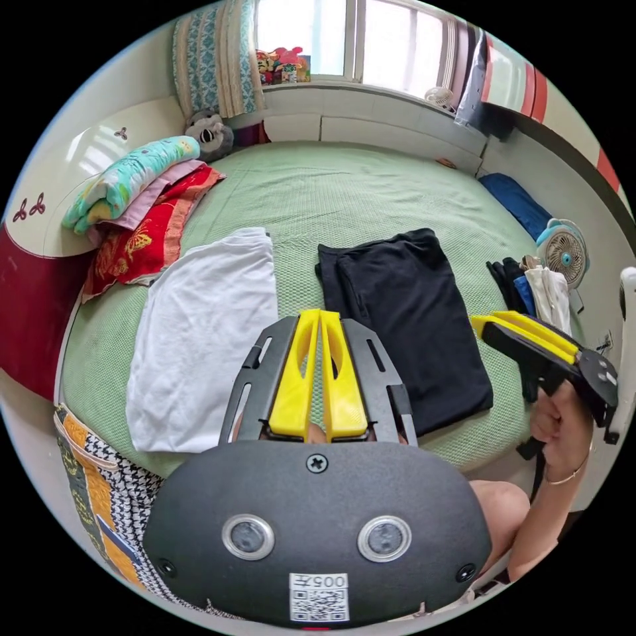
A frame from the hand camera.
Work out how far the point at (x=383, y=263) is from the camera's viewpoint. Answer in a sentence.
The distance from the camera to the point at (x=383, y=263) comes out to 36.8cm.
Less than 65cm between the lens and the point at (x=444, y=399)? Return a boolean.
True
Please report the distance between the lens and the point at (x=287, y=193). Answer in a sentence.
Along the camera's viewing axis, the point at (x=287, y=193) is 54.8cm out.
